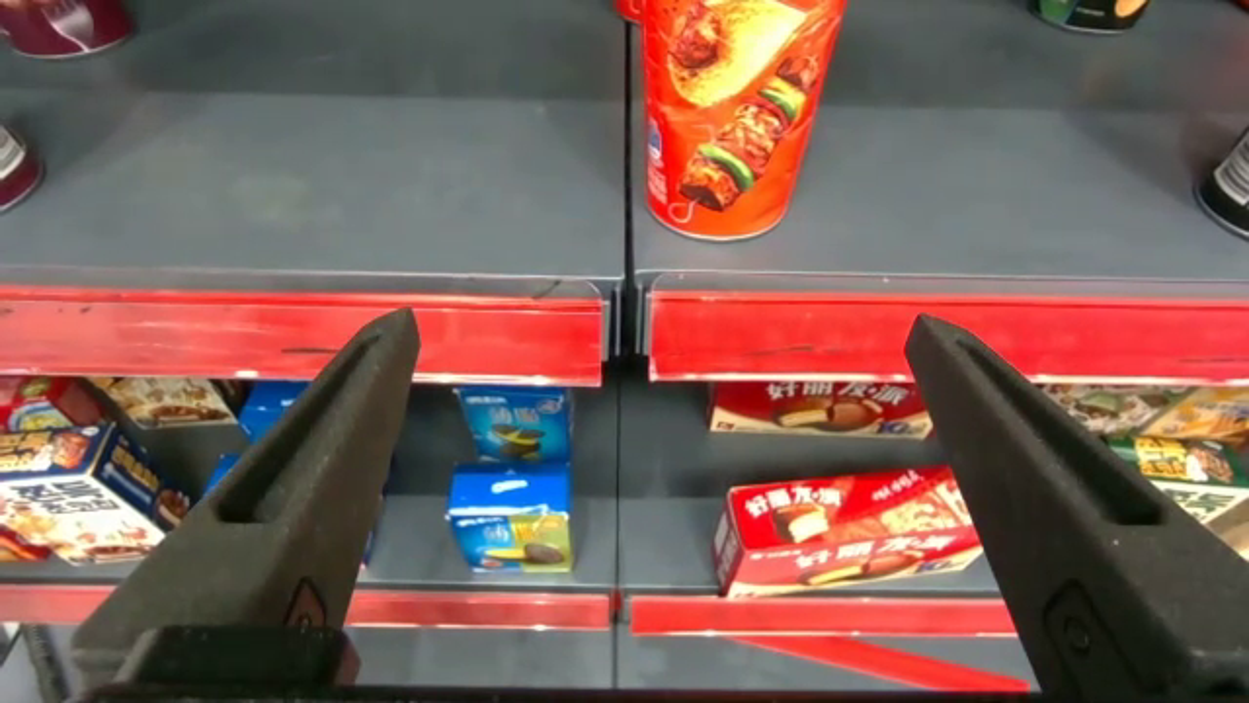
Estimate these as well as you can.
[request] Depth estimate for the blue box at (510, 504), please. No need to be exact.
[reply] 49 cm
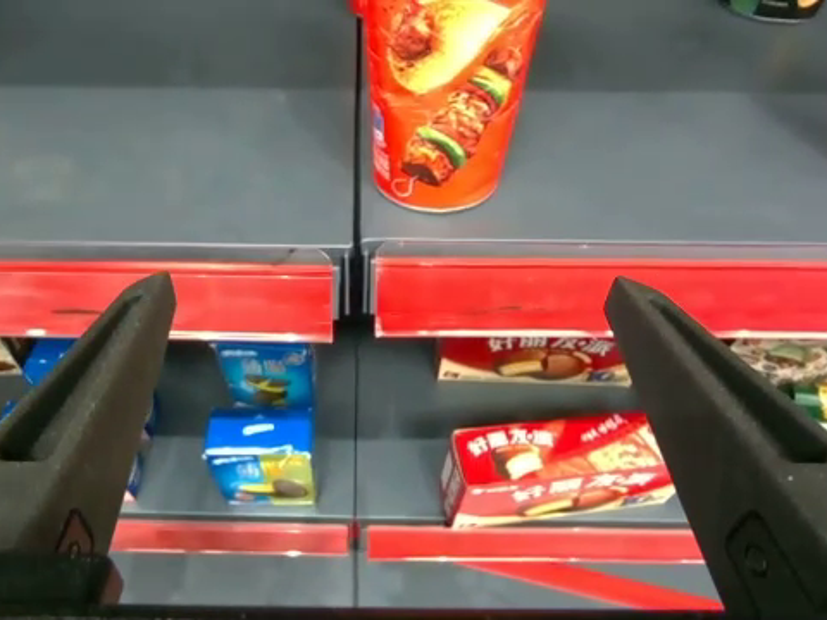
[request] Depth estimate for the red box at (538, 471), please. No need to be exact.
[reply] 49 cm
